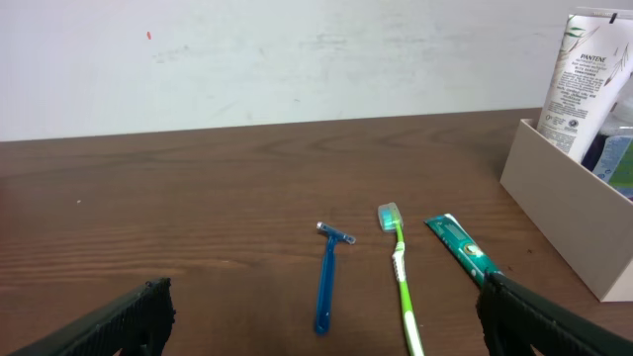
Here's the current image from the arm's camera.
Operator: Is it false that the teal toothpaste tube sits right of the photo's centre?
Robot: no
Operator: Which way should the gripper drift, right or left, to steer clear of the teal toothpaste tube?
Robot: left
